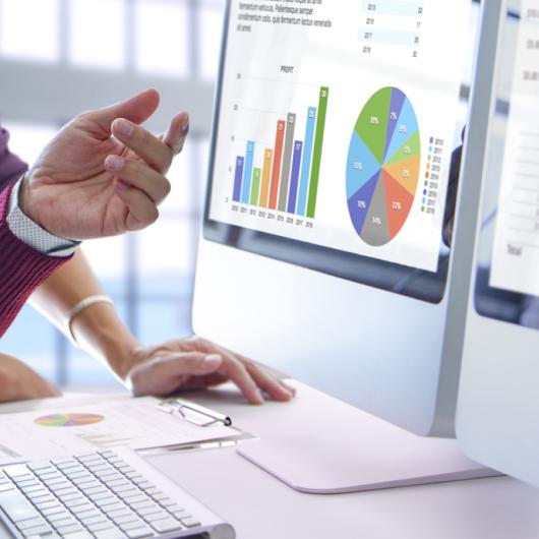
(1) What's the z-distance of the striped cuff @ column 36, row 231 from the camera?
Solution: It's about 121.5 cm away.
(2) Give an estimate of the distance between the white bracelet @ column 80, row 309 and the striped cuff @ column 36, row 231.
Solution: roughly 26.8 cm
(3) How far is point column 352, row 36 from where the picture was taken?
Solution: It's about 107.1 cm away.
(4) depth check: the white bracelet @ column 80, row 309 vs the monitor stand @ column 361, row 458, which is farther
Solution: The more distant is the white bracelet.
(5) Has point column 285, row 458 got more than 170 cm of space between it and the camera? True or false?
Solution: False
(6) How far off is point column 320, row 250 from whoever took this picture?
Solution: It's about 109.8 cm away.
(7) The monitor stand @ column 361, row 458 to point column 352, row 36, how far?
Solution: Best guess: 33.4 cm.
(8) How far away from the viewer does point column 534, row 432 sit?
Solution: It's about 89.4 cm away.
